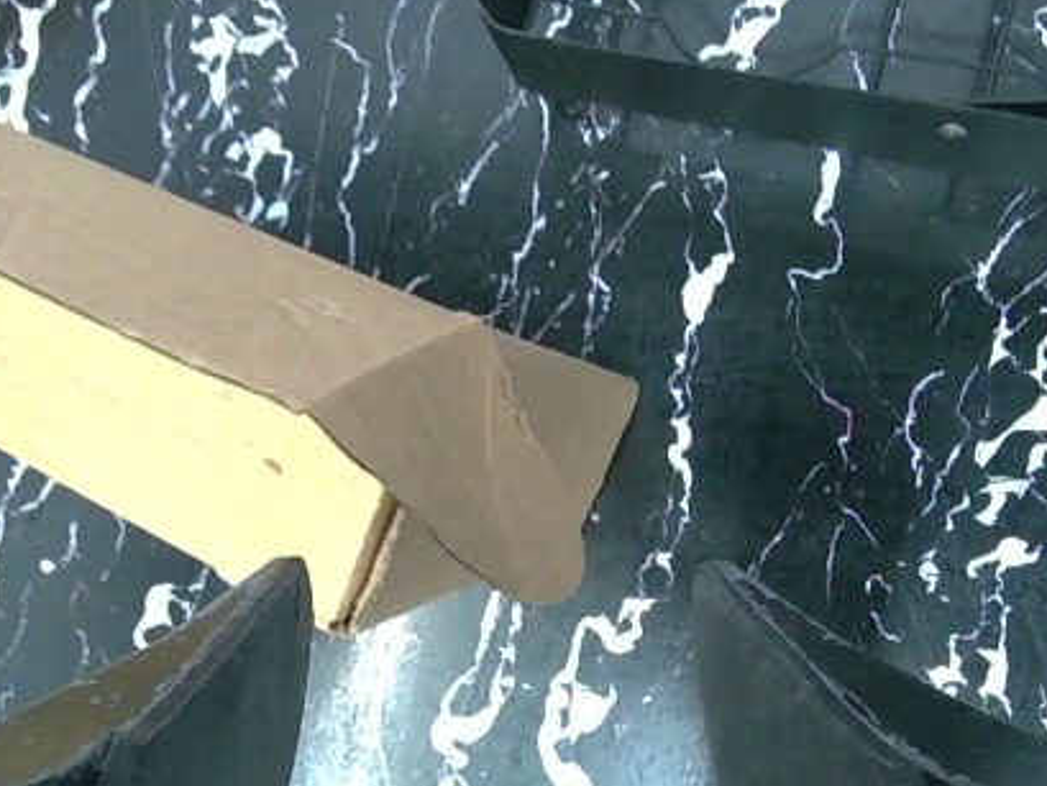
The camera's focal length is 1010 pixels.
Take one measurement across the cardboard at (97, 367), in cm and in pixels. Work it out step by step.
Physical size: about 6.3 cm
Opposite edges: (53, 476), (168, 196)
Size in pixels = sqrt((168 - 53)^2 + (476 - 196)^2) = 303 px
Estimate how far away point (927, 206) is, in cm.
34.6
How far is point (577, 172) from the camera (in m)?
0.379
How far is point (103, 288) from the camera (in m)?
0.171
